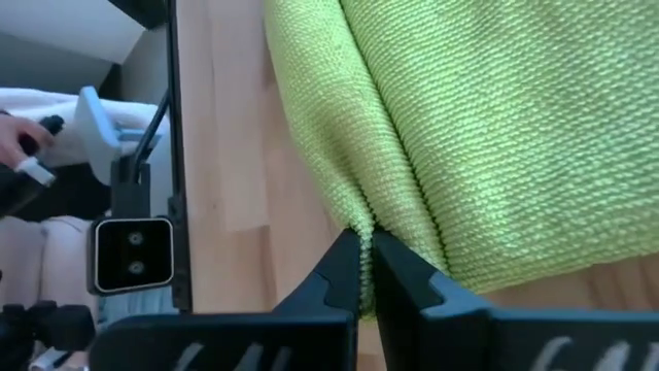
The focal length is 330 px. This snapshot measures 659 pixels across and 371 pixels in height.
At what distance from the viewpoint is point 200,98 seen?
19.0 centimetres

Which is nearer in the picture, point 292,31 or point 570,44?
point 570,44

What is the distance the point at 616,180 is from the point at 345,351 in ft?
0.247

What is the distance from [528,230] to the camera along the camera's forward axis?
0.083m

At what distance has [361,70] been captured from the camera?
0.370 feet

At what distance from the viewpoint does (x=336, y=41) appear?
11.6 centimetres

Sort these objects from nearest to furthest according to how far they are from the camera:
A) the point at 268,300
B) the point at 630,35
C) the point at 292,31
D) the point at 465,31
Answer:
the point at 630,35 → the point at 465,31 → the point at 292,31 → the point at 268,300

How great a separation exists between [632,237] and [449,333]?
0.054 metres

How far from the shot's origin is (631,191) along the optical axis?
0.072 metres

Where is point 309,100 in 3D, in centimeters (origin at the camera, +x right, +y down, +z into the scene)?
(-0.8, -3.0, 11.5)

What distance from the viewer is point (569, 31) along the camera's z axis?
0.082 metres

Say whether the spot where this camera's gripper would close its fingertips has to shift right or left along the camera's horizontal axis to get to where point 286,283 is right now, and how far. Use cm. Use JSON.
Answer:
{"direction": "left", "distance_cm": 3.0}

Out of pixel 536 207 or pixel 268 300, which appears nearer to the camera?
pixel 536 207

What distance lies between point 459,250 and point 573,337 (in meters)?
0.057

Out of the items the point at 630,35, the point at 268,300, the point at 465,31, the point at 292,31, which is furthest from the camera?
the point at 268,300

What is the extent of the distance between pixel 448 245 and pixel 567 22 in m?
0.064

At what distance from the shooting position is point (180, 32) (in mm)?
207

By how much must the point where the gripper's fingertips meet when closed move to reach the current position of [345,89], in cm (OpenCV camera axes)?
(-0.6, -5.1, 0.0)

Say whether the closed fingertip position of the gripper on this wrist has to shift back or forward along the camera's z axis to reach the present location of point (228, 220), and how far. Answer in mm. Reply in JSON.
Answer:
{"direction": "forward", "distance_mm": 61}

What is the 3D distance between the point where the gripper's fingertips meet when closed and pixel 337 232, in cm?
1.6

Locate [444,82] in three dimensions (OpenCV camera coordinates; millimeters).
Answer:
(33, -31, 98)

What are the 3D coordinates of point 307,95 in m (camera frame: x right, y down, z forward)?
(-0.009, -0.032, 0.115)

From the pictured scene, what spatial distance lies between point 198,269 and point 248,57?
0.120m

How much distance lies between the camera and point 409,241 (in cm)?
9.6

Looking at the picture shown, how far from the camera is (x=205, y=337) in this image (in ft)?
0.114

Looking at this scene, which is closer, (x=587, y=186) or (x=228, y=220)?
(x=587, y=186)

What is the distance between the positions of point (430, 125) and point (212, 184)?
0.413 ft
